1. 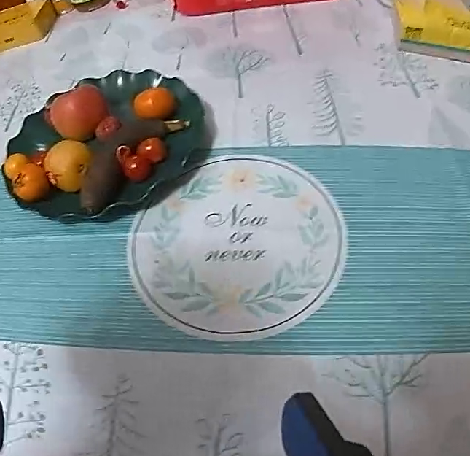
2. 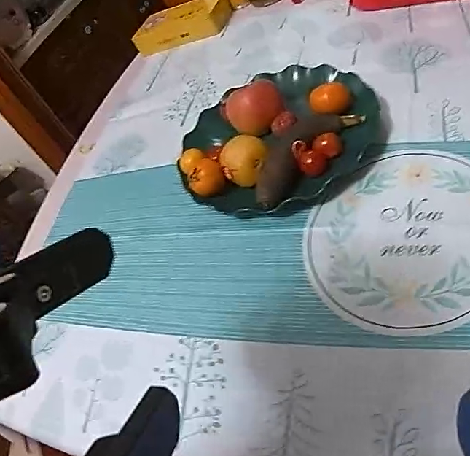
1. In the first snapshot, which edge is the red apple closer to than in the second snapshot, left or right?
left
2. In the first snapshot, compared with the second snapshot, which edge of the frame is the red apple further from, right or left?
right
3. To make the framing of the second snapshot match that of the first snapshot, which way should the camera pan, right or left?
right
